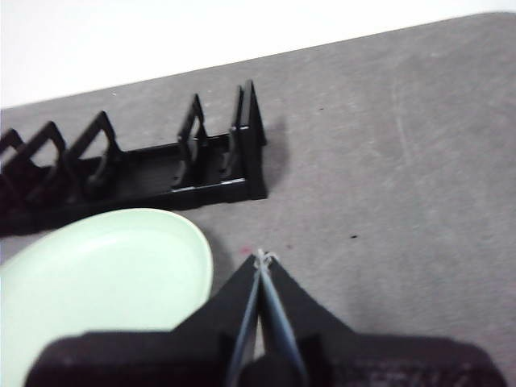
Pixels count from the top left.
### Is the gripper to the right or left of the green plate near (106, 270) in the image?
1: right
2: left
1: right

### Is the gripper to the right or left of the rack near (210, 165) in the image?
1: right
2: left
1: right

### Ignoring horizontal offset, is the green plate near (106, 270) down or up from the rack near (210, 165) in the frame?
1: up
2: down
2: down

